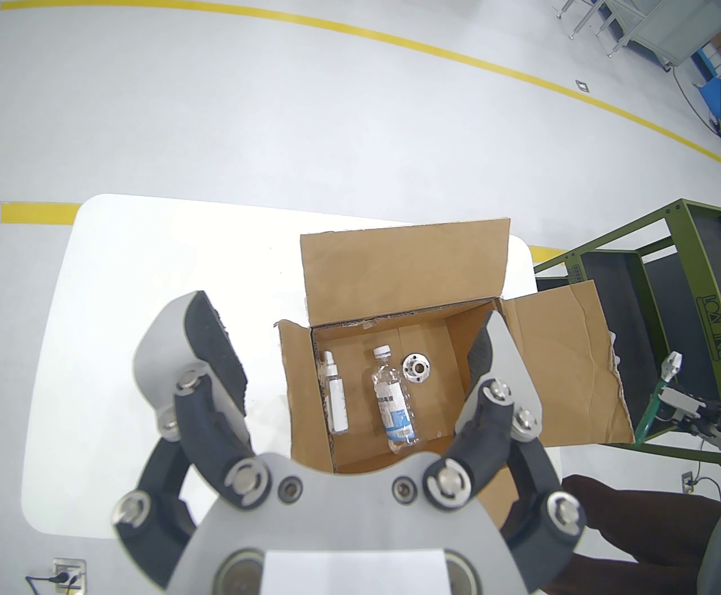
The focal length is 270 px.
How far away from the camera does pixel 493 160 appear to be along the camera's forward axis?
1.610 m

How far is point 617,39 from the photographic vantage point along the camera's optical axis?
8.393 feet

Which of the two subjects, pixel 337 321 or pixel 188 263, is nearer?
pixel 337 321

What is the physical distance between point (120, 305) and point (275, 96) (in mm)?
1430

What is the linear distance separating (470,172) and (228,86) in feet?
4.584

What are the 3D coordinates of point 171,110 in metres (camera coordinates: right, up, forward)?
(-0.875, 0.918, 1.238)

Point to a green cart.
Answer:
[676, 270]

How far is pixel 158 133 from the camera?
1196 mm

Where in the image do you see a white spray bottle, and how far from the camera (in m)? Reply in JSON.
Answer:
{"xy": [334, 395], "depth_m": 0.459}

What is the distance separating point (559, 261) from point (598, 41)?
352.9 cm

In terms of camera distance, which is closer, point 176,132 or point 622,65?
point 176,132

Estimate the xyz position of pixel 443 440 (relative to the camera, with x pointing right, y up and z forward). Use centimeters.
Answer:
(16.9, -25.9, 49.0)

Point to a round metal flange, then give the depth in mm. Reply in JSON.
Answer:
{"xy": [415, 367], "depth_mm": 529}

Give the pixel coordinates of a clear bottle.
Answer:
(395, 408)

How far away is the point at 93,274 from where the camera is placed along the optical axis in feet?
1.519

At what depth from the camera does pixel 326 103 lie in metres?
1.446

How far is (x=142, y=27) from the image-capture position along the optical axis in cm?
131.6

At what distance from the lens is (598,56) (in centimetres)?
234.6

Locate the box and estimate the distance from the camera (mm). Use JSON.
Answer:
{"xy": [401, 270], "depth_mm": 359}

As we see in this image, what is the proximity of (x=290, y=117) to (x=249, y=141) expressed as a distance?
0.268 meters

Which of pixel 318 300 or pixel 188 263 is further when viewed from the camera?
pixel 188 263

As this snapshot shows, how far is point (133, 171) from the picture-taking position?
3.715ft
